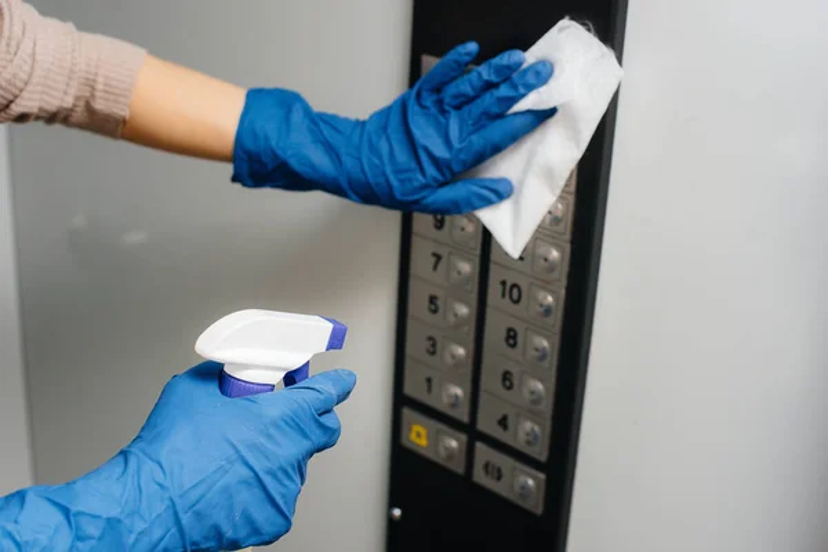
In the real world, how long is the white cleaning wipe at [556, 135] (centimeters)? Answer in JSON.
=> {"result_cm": 17.2}
